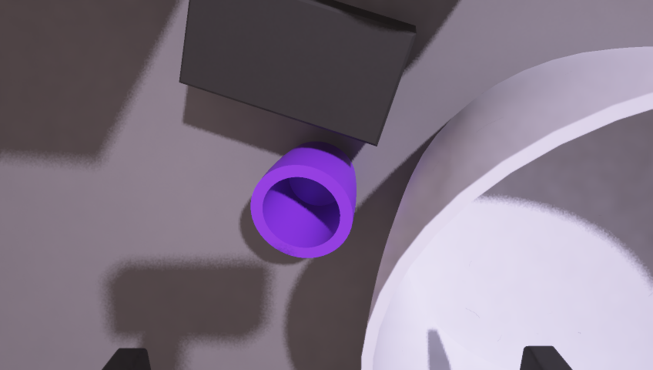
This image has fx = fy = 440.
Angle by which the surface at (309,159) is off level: 88 deg
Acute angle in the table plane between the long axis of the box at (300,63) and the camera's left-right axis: 16 deg
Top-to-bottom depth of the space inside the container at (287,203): 1.0 inches
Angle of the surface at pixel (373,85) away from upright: 90 deg
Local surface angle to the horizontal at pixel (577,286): 0 deg
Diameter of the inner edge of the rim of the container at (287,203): 1.0 inches
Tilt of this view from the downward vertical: 26 deg
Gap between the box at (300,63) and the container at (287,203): 0.4 inches
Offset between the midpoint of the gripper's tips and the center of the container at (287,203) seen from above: 1.2 inches
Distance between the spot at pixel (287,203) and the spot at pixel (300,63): 2.1 inches
